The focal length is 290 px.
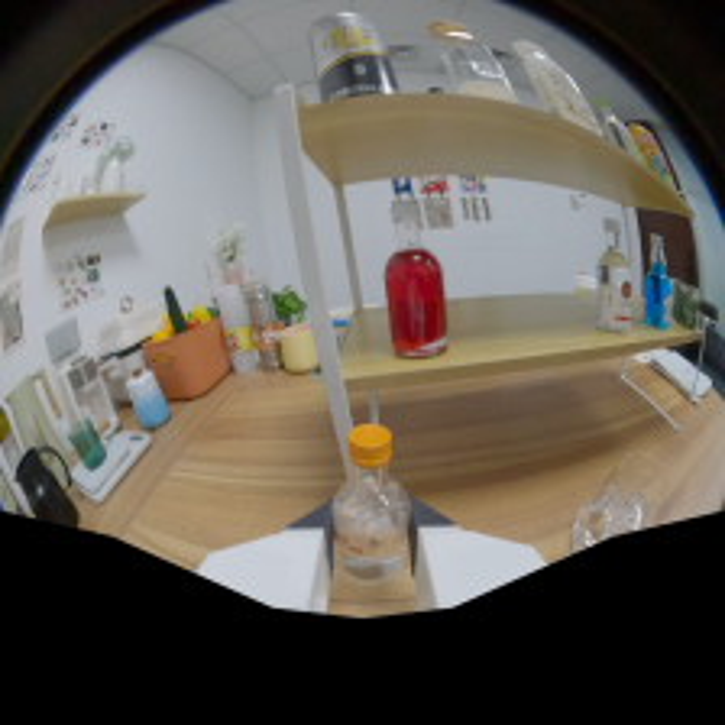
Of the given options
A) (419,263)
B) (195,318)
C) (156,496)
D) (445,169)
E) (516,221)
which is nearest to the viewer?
(419,263)

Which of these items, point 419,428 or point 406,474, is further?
point 419,428

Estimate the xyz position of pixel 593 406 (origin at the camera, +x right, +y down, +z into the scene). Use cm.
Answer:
(35.1, 6.3, 31.6)

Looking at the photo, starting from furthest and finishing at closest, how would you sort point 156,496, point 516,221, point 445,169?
point 516,221 > point 156,496 > point 445,169

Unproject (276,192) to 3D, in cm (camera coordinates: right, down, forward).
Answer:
(-62.4, -125.0, 171.0)

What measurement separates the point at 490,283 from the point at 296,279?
1431 mm

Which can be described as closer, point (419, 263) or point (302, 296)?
point (419, 263)

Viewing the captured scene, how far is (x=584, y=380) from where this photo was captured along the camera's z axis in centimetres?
38.5

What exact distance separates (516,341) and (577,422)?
241mm

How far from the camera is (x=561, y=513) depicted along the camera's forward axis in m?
0.190

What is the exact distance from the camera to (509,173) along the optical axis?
9.36 inches

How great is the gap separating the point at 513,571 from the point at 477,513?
198 millimetres

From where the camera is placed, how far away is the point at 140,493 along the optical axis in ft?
0.912

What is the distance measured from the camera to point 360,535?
0.349ft

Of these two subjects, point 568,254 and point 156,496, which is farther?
point 568,254

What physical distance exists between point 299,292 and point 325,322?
1.969 m

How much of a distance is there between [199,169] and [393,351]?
1.498 m

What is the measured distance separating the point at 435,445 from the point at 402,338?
20.4 cm

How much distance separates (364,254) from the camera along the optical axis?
6.148 ft

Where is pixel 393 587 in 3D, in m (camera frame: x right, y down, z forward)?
(0.024, 0.177, 0.170)

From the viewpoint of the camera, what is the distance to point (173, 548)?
0.659 feet

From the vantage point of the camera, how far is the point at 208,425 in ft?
1.468

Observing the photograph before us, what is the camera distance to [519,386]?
1.368 ft
